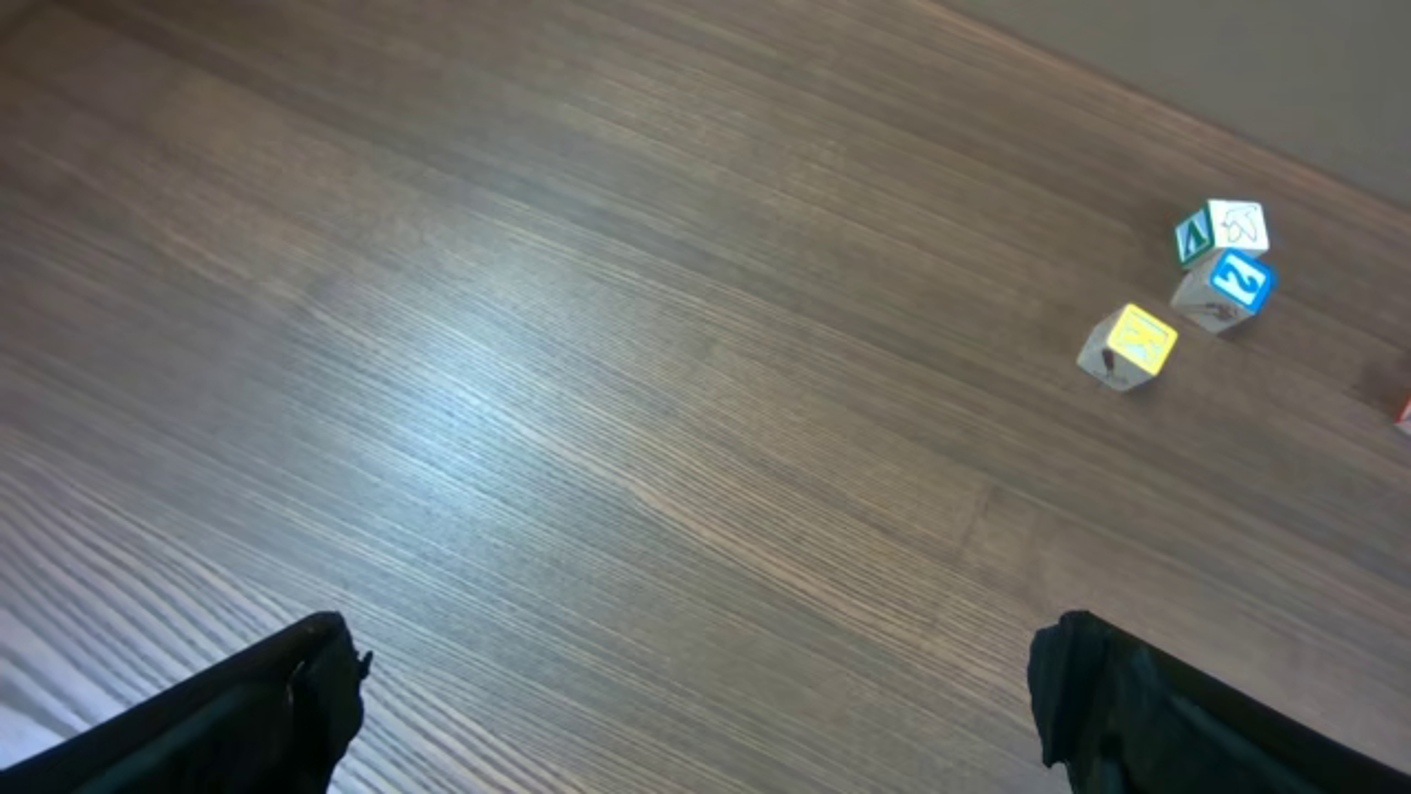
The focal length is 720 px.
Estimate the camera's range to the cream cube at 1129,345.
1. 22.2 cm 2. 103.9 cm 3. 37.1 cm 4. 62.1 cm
3
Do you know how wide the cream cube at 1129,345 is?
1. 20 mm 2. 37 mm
2
